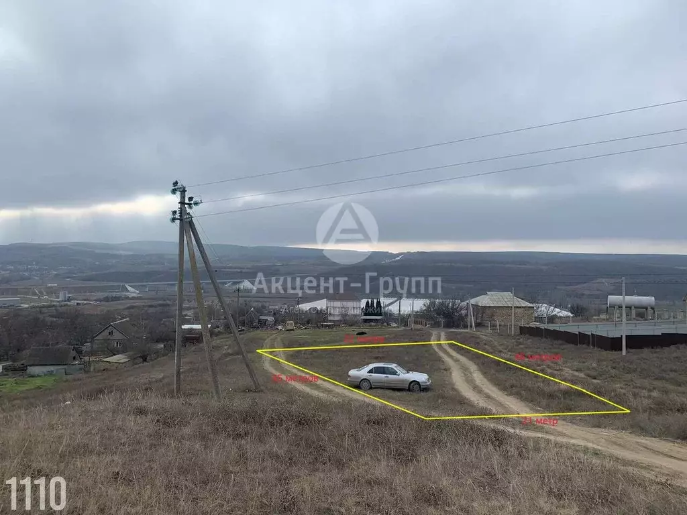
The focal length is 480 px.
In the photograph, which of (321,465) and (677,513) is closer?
(677,513)

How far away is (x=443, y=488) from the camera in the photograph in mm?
6289

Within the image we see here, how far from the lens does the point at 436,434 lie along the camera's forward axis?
9711mm

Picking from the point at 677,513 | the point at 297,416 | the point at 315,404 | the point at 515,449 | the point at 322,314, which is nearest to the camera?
the point at 677,513

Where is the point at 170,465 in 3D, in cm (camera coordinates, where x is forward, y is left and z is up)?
(697, 254, -305)

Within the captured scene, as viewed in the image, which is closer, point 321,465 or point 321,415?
point 321,465

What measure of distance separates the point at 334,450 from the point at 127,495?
3617 millimetres

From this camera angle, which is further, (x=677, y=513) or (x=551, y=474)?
(x=551, y=474)

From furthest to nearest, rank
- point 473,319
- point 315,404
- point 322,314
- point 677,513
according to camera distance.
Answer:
1. point 322,314
2. point 473,319
3. point 315,404
4. point 677,513

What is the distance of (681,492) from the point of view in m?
6.86

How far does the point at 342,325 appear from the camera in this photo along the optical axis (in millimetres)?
63594

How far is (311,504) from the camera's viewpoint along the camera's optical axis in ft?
18.9

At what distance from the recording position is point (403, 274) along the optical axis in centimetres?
5944

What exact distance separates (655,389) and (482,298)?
2023 inches

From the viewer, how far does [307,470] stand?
7.30 metres

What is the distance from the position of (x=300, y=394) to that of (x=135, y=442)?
960 centimetres

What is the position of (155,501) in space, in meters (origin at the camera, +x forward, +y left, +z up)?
(5.50, 2.17, -2.83)

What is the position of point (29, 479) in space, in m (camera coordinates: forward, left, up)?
(6.05, 4.01, -2.83)

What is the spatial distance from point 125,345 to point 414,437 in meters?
58.6

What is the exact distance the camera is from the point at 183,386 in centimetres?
1977

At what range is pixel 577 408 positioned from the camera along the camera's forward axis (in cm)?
1559

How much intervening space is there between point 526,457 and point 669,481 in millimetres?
2110

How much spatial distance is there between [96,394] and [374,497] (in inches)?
683
